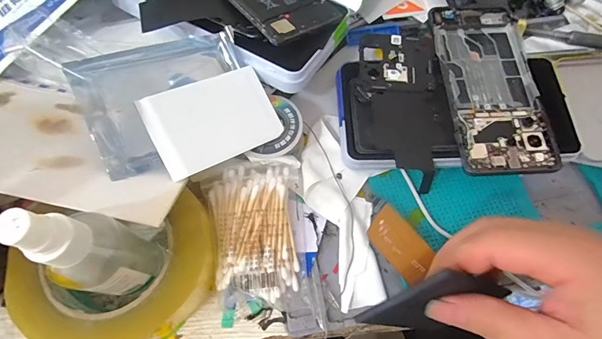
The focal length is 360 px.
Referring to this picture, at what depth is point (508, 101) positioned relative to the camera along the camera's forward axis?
0.292 m

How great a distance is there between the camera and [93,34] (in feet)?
0.981

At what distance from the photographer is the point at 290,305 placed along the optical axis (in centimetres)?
25.6

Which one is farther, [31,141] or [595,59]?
[595,59]

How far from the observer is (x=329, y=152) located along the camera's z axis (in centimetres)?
29.5

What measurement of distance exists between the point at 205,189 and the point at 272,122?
0.239 feet

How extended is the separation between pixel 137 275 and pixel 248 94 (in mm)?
140

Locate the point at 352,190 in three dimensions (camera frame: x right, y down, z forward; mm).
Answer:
(42, 17, 288)

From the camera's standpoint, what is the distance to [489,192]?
0.947ft

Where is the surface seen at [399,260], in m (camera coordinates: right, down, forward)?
(0.070, 0.065, 0.254)

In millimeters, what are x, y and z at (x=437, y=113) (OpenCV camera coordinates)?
(113, -46, 296)

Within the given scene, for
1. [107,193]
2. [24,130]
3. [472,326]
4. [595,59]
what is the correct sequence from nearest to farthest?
[472,326] < [107,193] < [24,130] < [595,59]

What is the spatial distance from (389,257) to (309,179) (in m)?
0.084

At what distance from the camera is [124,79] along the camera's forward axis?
0.771 feet

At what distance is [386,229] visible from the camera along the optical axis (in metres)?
0.262

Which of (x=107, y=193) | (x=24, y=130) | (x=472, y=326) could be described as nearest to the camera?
(x=472, y=326)

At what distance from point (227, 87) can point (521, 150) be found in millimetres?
226

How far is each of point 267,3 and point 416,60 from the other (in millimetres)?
133

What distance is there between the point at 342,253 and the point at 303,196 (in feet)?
0.172

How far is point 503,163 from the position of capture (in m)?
0.267

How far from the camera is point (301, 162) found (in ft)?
0.942

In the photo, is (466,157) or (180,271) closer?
(180,271)
